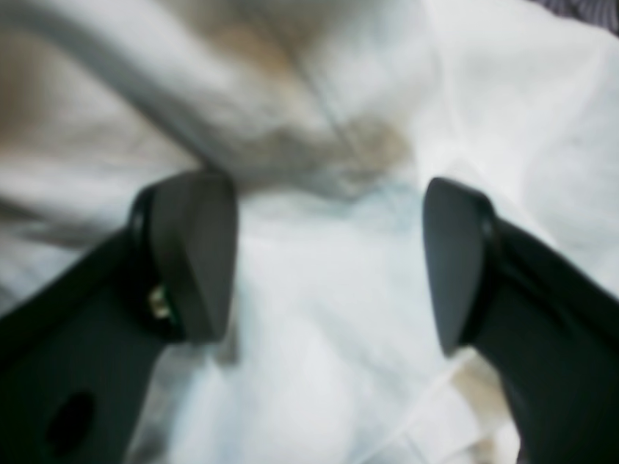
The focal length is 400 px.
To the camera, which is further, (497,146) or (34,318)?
(497,146)

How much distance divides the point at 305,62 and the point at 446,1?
4.5cm

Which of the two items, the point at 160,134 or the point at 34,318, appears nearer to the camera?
the point at 34,318

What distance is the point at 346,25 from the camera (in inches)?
4.21

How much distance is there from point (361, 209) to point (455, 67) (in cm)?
5.0

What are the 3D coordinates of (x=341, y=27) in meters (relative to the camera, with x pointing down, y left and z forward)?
(-0.054, -0.009, 0.107)

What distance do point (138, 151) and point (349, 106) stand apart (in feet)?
0.189

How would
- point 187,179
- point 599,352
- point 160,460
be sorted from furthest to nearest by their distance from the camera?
1. point 160,460
2. point 187,179
3. point 599,352

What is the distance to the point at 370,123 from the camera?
0.372 feet

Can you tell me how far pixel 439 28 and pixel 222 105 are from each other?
0.214 ft

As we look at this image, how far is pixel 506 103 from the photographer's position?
0.413 ft

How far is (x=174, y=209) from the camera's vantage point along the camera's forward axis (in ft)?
0.263

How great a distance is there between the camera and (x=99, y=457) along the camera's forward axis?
0.071 m

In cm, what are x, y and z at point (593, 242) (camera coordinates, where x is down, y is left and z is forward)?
(0.4, -9.5, 13.0)

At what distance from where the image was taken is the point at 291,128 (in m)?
0.108

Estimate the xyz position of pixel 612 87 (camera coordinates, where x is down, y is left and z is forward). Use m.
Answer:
(-0.048, -0.101, 0.129)

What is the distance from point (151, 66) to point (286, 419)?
104 mm

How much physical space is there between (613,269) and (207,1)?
0.152 meters

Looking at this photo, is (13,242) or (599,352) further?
(13,242)

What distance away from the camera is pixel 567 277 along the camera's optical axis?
0.067m

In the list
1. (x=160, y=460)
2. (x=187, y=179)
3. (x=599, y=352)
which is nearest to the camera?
(x=599, y=352)

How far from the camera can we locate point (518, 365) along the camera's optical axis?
0.074m

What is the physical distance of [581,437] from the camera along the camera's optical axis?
0.200 feet
